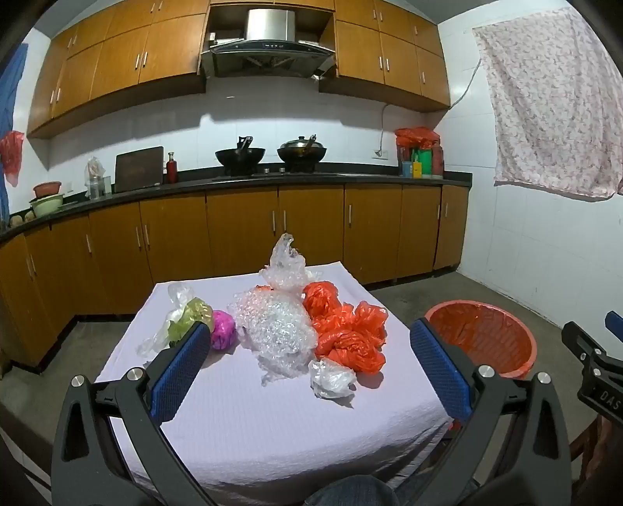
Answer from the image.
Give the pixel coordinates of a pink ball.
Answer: (x=222, y=329)
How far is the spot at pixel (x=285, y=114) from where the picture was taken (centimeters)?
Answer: 160.2 centimeters
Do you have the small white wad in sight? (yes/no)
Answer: Yes
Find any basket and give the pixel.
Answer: (x=483, y=334)
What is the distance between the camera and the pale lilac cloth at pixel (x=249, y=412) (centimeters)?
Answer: 25.8 centimeters
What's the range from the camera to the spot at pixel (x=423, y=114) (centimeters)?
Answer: 190.9 centimeters
